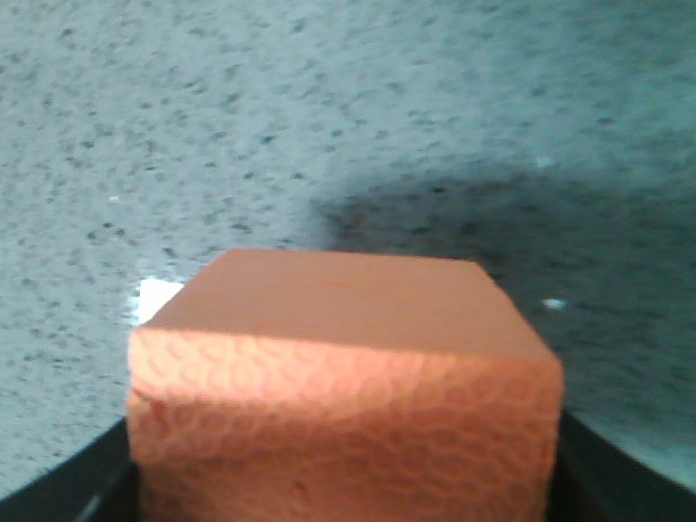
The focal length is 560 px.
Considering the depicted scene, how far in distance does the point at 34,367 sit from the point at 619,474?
18.6cm

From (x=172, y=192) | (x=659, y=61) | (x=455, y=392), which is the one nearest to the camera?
(x=455, y=392)

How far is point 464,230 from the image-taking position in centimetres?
16.2

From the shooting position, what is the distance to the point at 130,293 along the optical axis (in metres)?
0.18

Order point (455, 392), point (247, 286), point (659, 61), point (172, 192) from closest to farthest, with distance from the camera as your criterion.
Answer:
1. point (455, 392)
2. point (247, 286)
3. point (659, 61)
4. point (172, 192)

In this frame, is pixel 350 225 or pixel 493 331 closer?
pixel 493 331

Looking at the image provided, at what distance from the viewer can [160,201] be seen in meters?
0.18

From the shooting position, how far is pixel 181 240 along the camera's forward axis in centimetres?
17.8

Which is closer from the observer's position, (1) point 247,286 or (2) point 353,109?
(1) point 247,286

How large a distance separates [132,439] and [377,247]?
0.330 ft

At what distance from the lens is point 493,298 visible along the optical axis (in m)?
0.10

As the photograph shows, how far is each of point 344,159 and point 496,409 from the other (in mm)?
104

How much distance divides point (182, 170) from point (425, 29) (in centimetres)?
8.5

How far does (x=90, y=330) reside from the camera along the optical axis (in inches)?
7.38

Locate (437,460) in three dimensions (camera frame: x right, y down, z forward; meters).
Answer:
(0.012, 0.028, 0.079)

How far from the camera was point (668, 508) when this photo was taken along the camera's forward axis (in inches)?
2.58

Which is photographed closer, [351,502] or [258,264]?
[351,502]

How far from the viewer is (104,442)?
0.273 ft

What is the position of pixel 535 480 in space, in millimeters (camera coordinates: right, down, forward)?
(25, 30, 78)

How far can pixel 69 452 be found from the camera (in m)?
0.19

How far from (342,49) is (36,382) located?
0.496 feet

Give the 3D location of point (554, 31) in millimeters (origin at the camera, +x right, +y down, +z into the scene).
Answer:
(56, -62, 152)

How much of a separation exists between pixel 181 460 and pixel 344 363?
0.089 ft
